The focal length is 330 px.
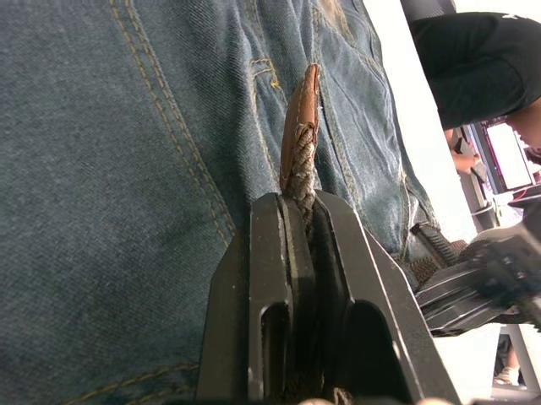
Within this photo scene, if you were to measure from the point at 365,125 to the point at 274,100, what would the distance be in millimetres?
153

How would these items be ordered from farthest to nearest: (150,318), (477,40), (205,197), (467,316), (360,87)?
(477,40), (360,87), (467,316), (205,197), (150,318)

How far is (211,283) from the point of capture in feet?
0.20

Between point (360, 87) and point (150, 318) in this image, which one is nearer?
point (150, 318)

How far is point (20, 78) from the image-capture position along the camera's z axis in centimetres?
9.5

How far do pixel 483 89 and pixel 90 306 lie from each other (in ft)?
3.56

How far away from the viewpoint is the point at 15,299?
79mm

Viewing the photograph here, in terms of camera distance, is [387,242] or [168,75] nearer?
[168,75]

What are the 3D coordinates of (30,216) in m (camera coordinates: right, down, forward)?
(-0.063, 0.004, 0.087)

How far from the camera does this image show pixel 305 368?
0.07m

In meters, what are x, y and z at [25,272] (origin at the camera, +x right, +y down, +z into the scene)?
(-0.061, 0.018, 0.082)

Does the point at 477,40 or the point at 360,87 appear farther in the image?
the point at 477,40

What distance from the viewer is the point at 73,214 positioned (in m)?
0.10

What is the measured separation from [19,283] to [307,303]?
0.232ft

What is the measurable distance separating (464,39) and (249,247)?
3.669ft

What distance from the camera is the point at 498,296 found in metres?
0.20

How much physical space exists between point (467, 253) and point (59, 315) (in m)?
0.24

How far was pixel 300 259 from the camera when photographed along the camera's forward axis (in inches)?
2.53

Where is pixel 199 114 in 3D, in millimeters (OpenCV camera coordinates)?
(-30, -38, 143)

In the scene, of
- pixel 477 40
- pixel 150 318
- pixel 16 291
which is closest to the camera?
pixel 16 291

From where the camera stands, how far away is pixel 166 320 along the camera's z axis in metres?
0.10

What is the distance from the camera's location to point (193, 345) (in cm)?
10.6

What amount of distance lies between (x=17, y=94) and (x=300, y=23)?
20.4 centimetres
